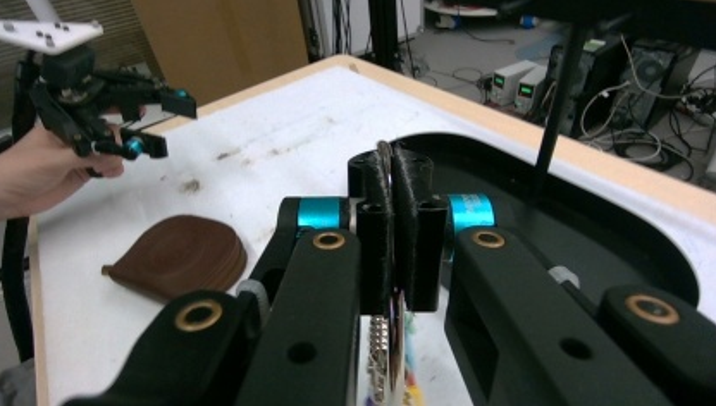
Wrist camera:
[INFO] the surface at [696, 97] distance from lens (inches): 61.7
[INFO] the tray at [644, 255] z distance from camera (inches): 11.8
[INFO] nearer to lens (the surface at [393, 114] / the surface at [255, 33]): surface at [393, 114]
